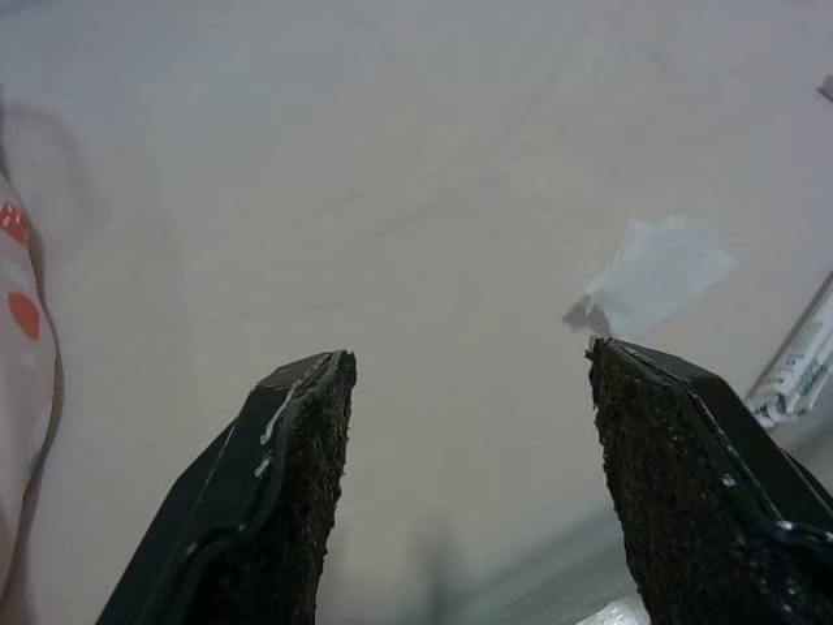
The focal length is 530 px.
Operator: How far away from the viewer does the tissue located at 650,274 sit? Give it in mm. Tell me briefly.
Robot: 343 mm.
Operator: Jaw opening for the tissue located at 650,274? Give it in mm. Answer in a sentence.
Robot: I'd put it at 58 mm.
